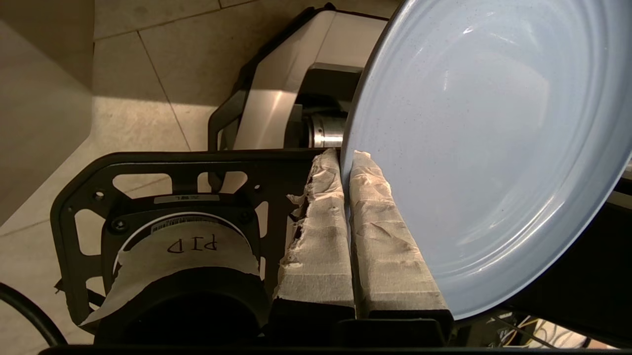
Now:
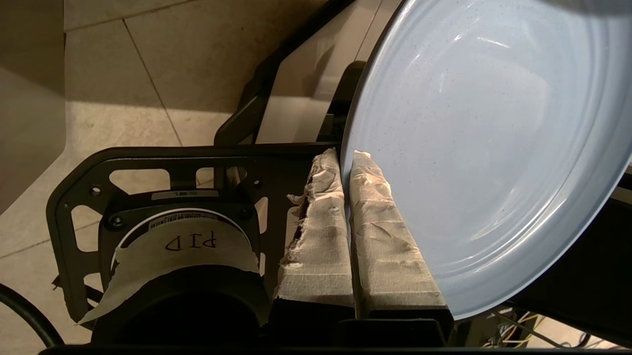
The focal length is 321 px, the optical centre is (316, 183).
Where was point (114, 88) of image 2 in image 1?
[129, 86]
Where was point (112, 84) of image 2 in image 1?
[128, 82]
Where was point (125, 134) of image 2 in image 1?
[137, 123]
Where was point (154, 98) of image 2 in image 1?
[161, 94]
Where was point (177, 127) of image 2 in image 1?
[179, 118]
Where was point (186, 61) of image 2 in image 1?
[187, 64]
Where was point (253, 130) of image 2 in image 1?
[237, 116]
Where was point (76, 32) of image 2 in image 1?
[102, 41]
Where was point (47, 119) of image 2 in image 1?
[80, 108]
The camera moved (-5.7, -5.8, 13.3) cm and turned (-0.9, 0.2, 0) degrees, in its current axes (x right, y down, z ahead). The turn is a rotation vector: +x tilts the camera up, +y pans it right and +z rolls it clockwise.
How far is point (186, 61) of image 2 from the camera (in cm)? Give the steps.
Match in image 1: (187, 64)
Lens distortion: small
Without the rotation = (187, 64) rotated by (0.9, -0.2, 0) degrees = (185, 58)
Shift in y = 58 - 61 = -3 px, too small to triangulate
Estimated depth: about 57.7 cm
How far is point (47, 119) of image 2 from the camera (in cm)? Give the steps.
Match in image 1: (80, 108)
Lens distortion: small
Without the rotation = (80, 108) rotated by (0.9, -0.2, 0) degrees = (77, 102)
Shift in x = 77 - 47 = 30 px
Pixels from centre = 77 - 316 = -239 px
Depth = (focal length * move right - pixels from centre * move ahead) / shift = (321 * (-5.7) - (-239) * 13.3) / 30 = (-1829.7 - (-3178.7)) / 30 = 1349 / 30 = 45.0 cm
